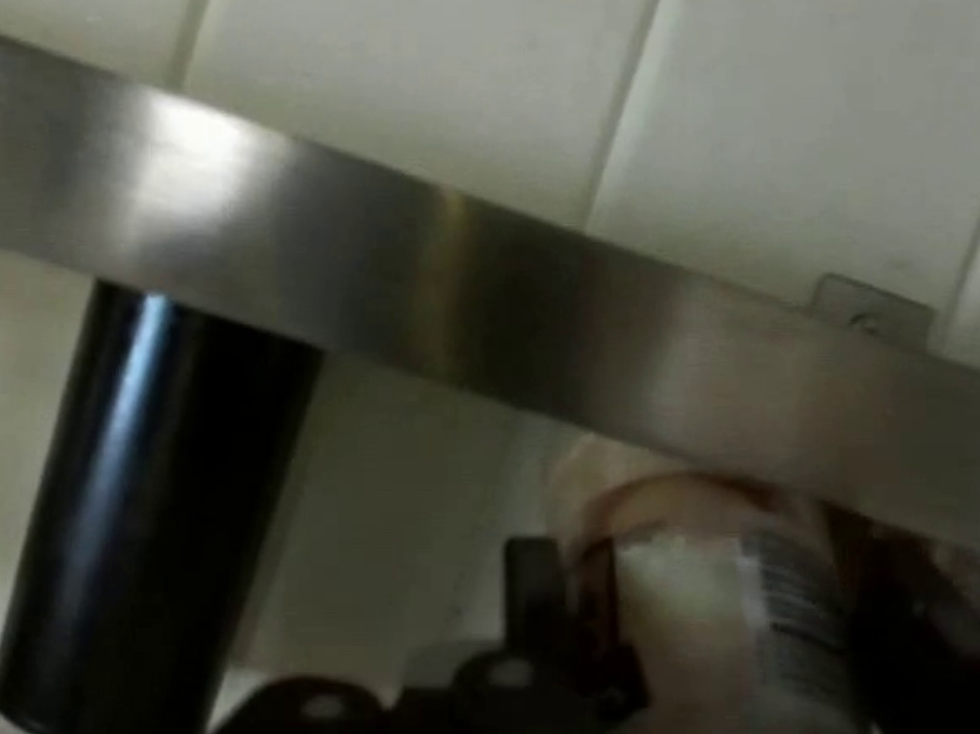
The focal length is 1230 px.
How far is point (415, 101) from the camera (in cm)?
24.3
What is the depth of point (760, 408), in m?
0.17
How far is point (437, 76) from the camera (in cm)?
24.3
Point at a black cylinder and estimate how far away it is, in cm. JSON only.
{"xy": [184, 398], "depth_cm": 19.6}
